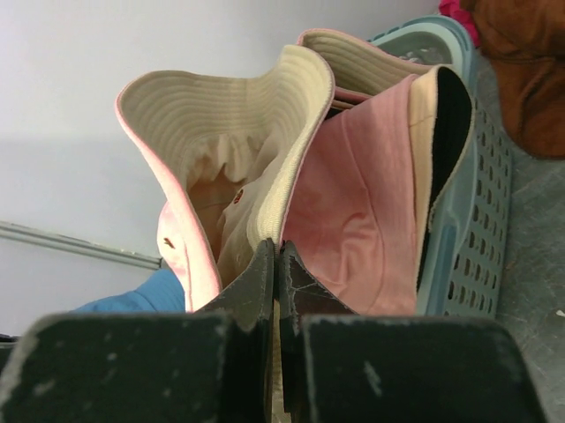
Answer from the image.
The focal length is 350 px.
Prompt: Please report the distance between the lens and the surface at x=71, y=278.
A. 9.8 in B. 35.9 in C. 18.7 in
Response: B. 35.9 in

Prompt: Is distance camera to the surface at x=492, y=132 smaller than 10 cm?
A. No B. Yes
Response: A. No

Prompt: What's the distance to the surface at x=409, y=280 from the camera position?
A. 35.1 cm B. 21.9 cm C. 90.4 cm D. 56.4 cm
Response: B. 21.9 cm

